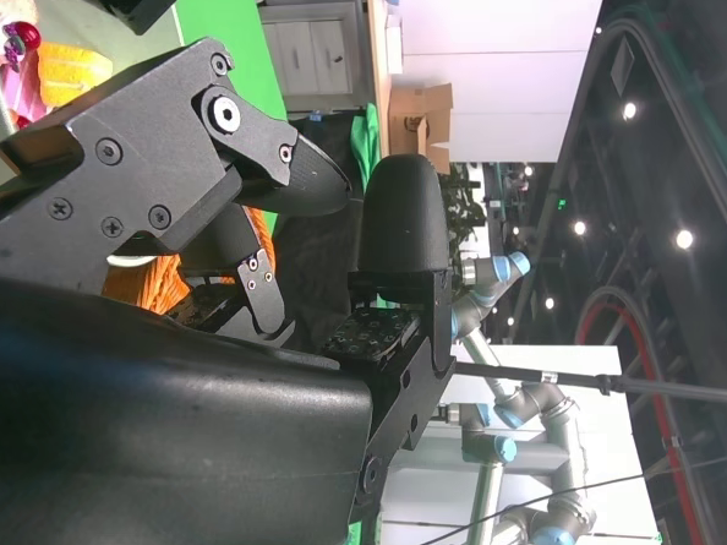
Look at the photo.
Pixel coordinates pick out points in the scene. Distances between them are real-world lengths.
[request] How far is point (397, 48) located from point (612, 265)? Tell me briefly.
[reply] I'd say 9.7 ft.
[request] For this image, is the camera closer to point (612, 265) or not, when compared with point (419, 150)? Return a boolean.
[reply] False
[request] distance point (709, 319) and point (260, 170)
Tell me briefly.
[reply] It comes to 11.5 ft.
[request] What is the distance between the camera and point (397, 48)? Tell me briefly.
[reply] Point (397, 48) sits about 6.9 ft away.
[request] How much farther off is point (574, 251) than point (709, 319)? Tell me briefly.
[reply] Around 6.4 ft, I think.
